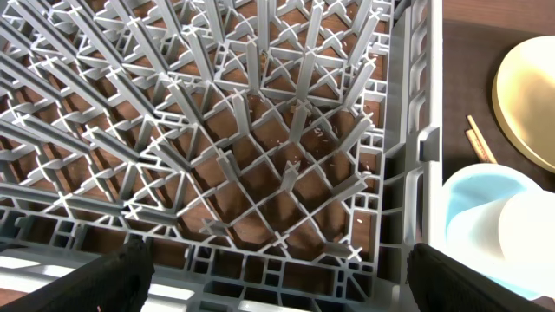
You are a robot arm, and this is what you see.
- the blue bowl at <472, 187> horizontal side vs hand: right
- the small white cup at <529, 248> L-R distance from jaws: right: 7.1 inches
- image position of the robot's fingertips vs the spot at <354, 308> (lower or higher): higher
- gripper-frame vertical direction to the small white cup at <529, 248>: down
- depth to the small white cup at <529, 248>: 7.9 inches
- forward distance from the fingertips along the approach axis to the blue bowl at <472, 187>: 6.6 inches
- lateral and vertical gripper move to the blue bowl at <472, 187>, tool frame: right: 7.6 inches, down: 3.1 inches
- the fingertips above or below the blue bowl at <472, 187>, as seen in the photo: below
